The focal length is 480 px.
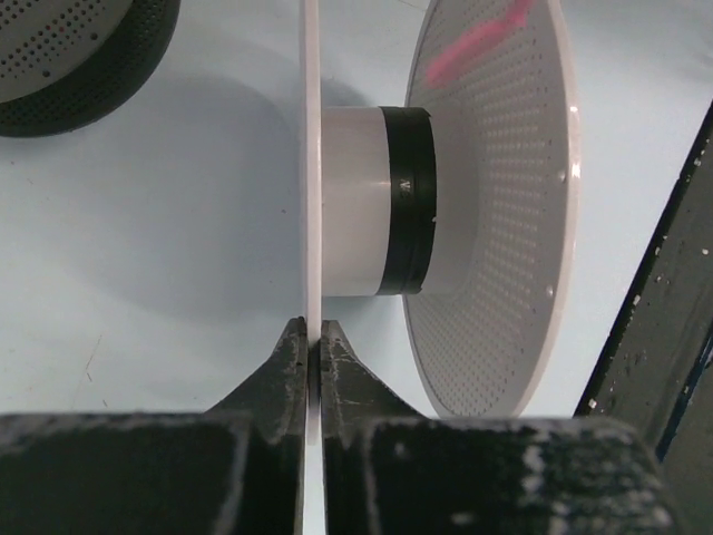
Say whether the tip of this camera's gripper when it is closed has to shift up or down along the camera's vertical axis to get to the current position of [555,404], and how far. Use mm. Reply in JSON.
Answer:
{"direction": "down", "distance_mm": 74}

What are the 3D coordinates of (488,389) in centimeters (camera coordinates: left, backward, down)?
(-4.4, -16.5, 4.1)

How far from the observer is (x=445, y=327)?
0.202 metres

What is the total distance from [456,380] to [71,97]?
0.898 feet

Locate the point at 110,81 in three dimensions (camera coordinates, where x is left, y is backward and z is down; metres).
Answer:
(0.150, -0.281, -0.113)

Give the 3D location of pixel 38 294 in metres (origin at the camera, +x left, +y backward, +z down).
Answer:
(0.201, -0.287, 0.017)

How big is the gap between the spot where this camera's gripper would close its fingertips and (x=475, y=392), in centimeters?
6.5

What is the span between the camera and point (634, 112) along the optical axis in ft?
1.105

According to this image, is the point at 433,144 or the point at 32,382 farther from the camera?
the point at 32,382

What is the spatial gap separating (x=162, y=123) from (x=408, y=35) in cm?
16.9

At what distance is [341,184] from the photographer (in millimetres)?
173

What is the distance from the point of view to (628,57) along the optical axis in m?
0.335

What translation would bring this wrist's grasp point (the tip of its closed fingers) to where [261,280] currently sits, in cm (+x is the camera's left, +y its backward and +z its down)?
(4.9, -15.7, -1.1)

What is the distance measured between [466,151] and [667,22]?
264mm

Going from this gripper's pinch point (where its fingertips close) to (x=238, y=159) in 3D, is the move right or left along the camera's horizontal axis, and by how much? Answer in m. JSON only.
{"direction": "left", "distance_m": 0.063}

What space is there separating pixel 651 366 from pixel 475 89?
26.4 centimetres

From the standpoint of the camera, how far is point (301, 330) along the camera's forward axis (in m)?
0.128

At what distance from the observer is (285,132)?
30.6 cm

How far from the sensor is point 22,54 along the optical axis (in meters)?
0.222

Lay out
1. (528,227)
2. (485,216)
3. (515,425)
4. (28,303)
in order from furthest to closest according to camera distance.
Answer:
(28,303) → (485,216) → (528,227) → (515,425)

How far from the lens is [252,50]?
0.301 metres

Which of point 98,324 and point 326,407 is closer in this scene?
point 326,407

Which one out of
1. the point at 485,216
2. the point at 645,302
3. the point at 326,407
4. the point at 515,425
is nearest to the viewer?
the point at 515,425

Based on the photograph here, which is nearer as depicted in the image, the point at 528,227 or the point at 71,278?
the point at 528,227

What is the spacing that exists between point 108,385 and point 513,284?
0.259 meters

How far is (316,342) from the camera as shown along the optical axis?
11.9 cm

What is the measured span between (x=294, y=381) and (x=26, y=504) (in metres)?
0.064
